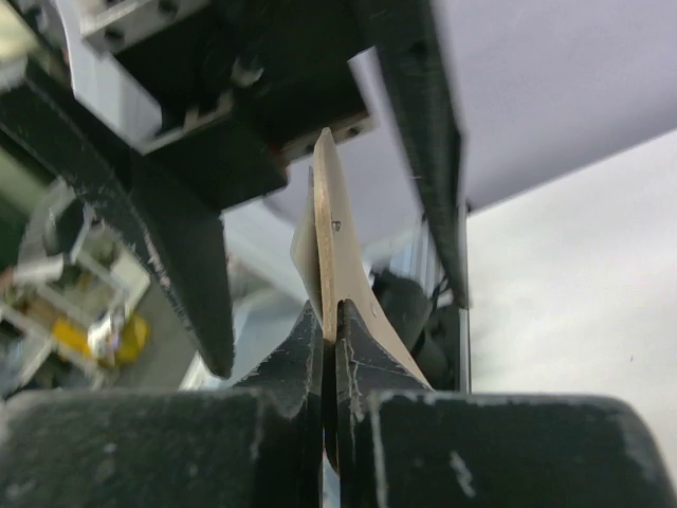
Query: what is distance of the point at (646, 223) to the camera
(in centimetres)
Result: 48.1 centimetres, roughly.
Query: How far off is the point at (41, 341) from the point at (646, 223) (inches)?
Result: 152.4 inches
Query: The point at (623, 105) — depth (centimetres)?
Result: 58.0 centimetres from the camera.
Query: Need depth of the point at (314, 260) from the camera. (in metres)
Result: 0.126 metres, roughly.
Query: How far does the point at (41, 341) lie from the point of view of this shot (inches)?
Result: Somewhere near 131.5 inches.
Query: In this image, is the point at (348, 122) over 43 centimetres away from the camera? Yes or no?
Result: No
